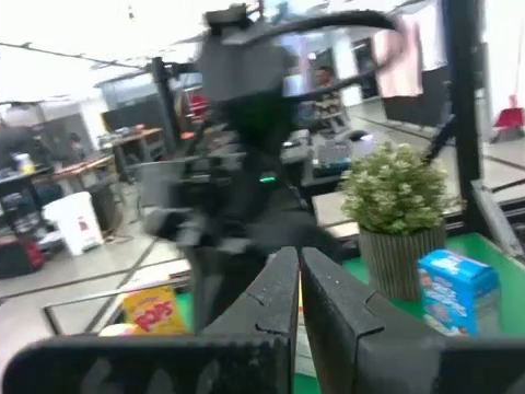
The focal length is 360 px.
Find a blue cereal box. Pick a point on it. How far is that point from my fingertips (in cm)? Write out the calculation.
Where the fingertips would meet: pixel (299, 262), depth ≈ 11.0 cm
Blue cereal box: pixel (458, 282), depth ≈ 37.4 cm
Ahead = object depth - fingertip depth = 37.4 - 11.0 = 26.4 cm
Right of the fingertips ≈ 19.4 cm
Down from the fingertips ≈ 6.8 cm
Total distance = √(ahead² + right² + down²) = √(26.4² + 19.4² + 6.8²) = 33.5 cm
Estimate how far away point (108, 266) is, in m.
3.423
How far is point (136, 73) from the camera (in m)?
4.993
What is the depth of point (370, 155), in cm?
54.0
